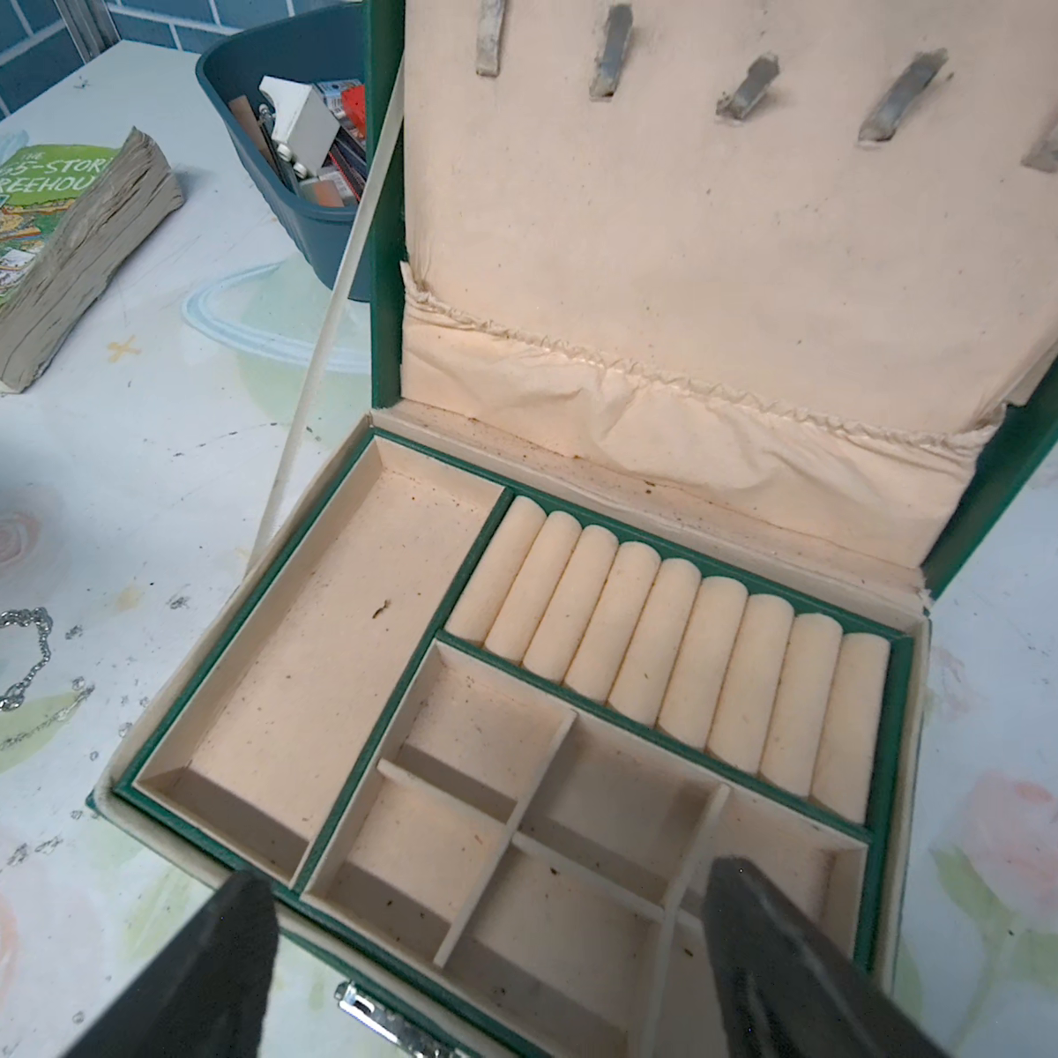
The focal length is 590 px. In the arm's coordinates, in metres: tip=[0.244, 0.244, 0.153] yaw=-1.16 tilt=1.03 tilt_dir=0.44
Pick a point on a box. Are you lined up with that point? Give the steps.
Box: pixel (717, 336)
Where the gripper would land if it went straight down: (493, 919)
Error right in the picture ≈ 0.084 m
Error up in the picture ≈ 0.167 m
Picture right, in the arm's axes = (cos(yaw), sin(yaw)) = (cos(-1.16), sin(-1.16)) = (0.399, -0.917)
Picture up, in the arm's axes = (-sin(yaw), cos(yaw)) = (0.917, 0.399)
Move = error right × picture right + error up × picture up = 0.084 × (0.399, -0.917) + 0.167 × (0.917, 0.399) = (0.187, -0.010) m
Target = tip + move = (0.244, 0.244) + (0.187, -0.010) = (0.431, 0.234) m
Length of the move = √(0.187² + (-0.010)²) = 0.187 m
Lined up (within 0.02 m)? 0.187 ≥ 0.02, so no
